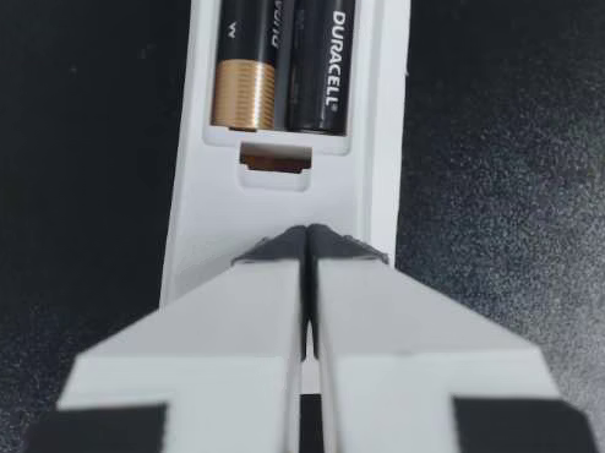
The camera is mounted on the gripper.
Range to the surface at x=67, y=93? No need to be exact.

8 inches

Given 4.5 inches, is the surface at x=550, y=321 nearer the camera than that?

no

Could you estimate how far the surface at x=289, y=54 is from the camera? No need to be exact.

7 inches

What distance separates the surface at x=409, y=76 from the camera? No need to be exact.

8 inches

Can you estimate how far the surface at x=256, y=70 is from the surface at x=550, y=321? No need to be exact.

4 inches

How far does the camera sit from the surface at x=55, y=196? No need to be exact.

8 inches

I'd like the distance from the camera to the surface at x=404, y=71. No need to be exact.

8 inches

